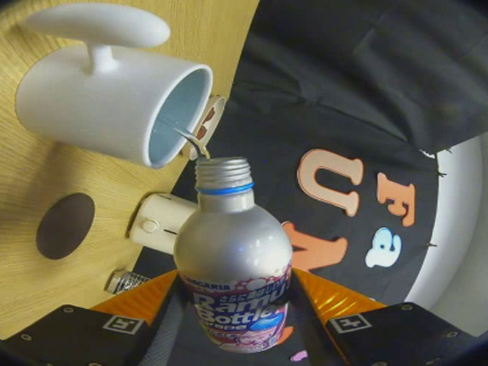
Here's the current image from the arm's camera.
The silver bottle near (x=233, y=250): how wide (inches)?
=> 2.3
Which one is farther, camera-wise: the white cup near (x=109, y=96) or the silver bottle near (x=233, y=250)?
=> silver bottle
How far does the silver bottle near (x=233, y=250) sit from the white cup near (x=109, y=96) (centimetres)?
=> 9.0
